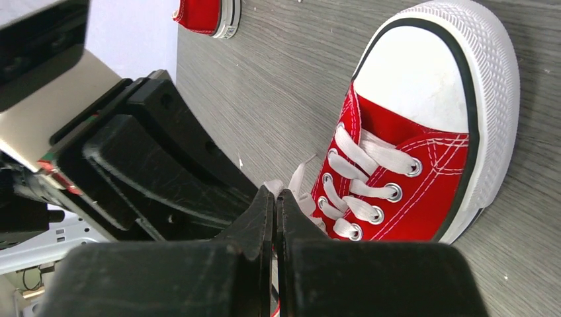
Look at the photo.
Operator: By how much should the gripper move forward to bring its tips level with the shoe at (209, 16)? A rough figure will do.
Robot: approximately 248 mm
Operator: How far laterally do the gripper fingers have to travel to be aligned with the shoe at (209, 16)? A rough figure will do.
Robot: 80 mm to the left
